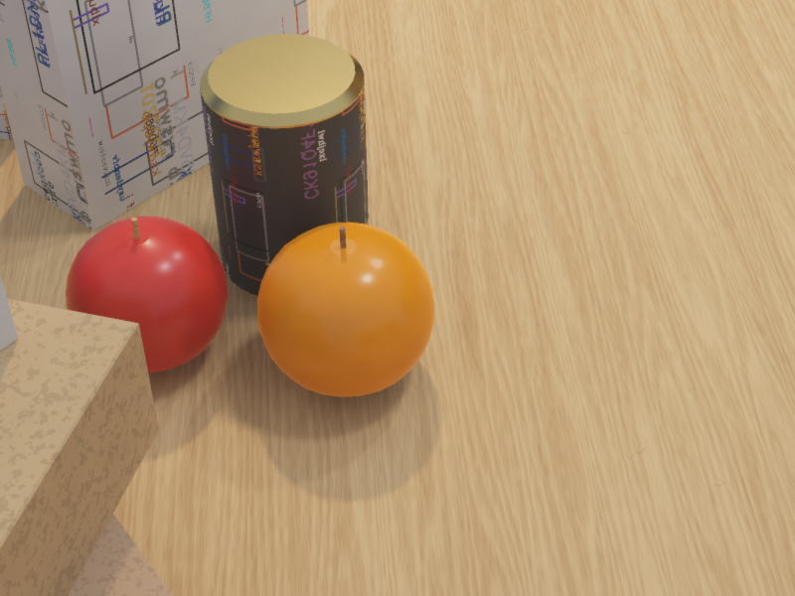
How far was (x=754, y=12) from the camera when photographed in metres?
0.849

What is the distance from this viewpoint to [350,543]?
0.539 m

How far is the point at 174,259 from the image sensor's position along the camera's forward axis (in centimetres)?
57.7

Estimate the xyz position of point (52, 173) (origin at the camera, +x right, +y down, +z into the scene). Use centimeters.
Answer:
(-17.8, -6.4, 68.8)

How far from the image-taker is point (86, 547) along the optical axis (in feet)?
1.503

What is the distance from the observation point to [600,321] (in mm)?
636

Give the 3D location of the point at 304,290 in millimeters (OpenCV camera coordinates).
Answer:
(-39, -3, 556)

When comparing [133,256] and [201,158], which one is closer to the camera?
[133,256]

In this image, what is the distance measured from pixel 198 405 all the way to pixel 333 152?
0.128 metres

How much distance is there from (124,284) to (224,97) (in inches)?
3.64

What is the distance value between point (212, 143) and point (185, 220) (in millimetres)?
103

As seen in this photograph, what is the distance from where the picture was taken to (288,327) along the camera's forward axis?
559 millimetres

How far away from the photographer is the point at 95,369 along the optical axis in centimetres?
45.1

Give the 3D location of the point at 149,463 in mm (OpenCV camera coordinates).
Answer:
(-106, 71, 572)

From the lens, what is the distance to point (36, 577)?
1.388 ft

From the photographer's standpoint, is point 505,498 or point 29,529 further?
point 505,498

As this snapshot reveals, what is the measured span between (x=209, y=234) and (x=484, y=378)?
17.2 cm

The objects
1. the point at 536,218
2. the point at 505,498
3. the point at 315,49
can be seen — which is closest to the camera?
the point at 505,498

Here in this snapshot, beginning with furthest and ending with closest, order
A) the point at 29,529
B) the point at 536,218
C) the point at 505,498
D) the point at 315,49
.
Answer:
the point at 536,218 > the point at 315,49 > the point at 505,498 > the point at 29,529

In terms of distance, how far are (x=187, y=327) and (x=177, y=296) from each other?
0.015 metres

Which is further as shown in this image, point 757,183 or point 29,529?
point 757,183

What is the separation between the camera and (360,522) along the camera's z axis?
0.547 m

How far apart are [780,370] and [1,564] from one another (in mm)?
365
